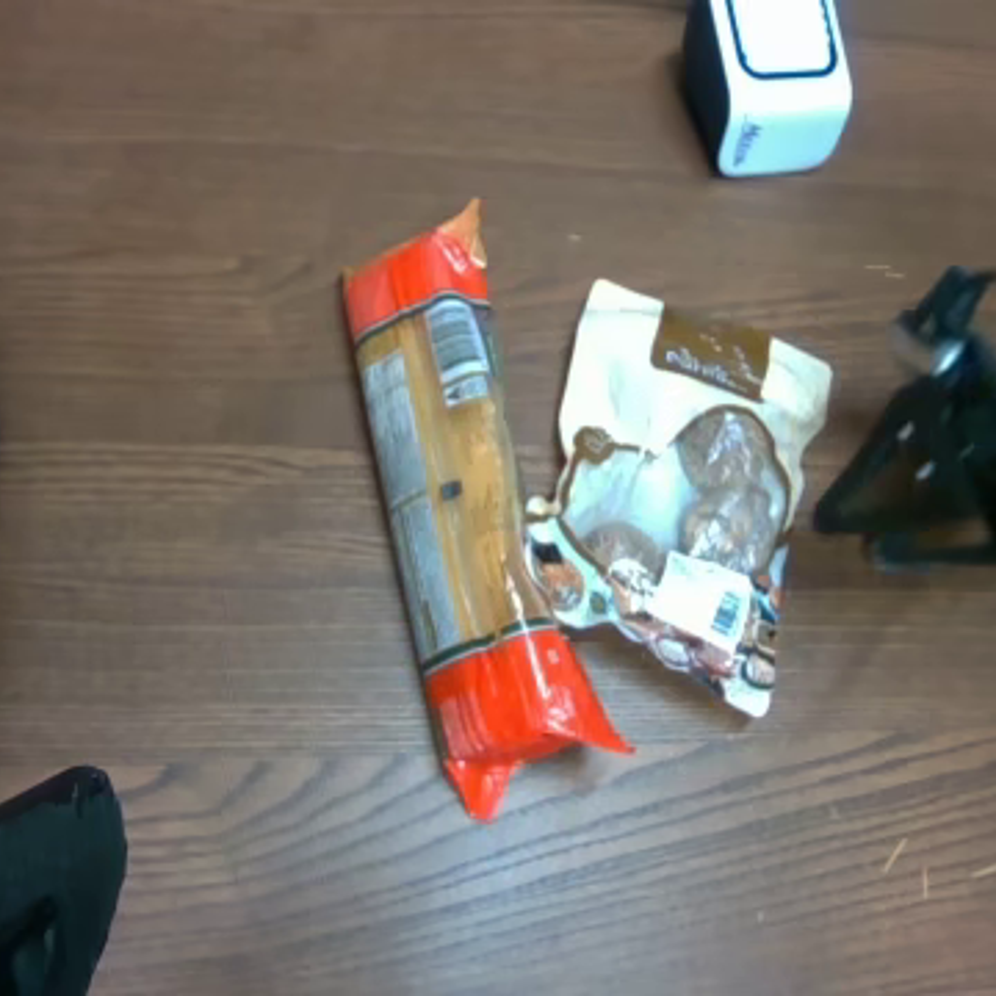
Query: Checking alignment with the white packet located at (x=695, y=397): does the arm go left or right?
1: right
2: left
Result: 1
Query: How far forward is the white packet located at (x=695, y=397), measured from the fingertips along where the gripper points?
1: 69.1 cm
2: 117.4 cm
3: 40.6 cm
Result: 3
